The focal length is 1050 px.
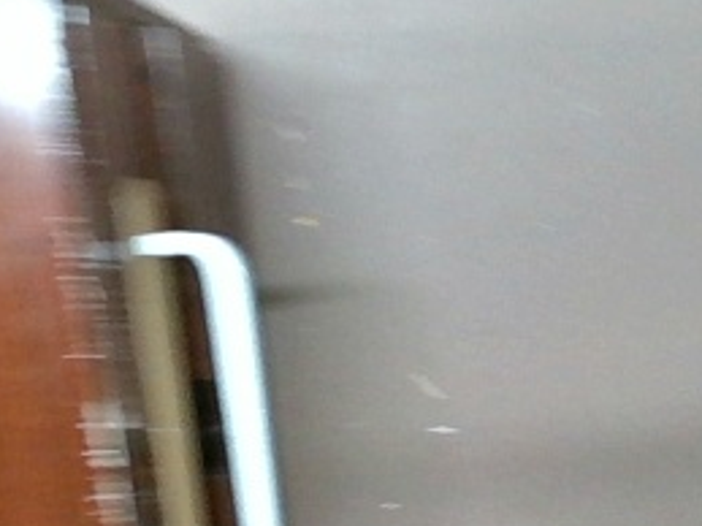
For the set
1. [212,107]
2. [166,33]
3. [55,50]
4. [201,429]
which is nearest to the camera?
[55,50]

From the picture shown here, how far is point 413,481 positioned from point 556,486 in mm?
71

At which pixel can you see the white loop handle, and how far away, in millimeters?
(245, 467), 371 millimeters

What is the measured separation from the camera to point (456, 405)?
1.706 ft

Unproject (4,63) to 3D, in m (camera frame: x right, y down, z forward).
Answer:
(-0.105, -0.060, 0.316)

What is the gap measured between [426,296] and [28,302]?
0.791ft

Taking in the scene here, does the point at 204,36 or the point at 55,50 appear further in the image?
the point at 204,36

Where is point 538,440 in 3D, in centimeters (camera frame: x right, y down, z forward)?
(9.1, 8.8, 51.8)

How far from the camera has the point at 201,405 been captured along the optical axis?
0.400 meters

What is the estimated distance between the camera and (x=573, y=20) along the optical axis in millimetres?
504

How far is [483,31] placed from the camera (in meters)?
0.508

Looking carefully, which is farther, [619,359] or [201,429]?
[619,359]

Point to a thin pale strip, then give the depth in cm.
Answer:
(172,440), 37.3 cm

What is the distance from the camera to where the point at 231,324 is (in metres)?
0.368

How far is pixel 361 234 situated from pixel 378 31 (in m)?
0.097

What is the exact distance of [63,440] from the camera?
0.321 meters

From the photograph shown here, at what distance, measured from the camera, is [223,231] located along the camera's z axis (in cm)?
48.5

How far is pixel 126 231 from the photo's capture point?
355 mm

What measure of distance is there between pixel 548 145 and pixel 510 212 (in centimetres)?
3.6
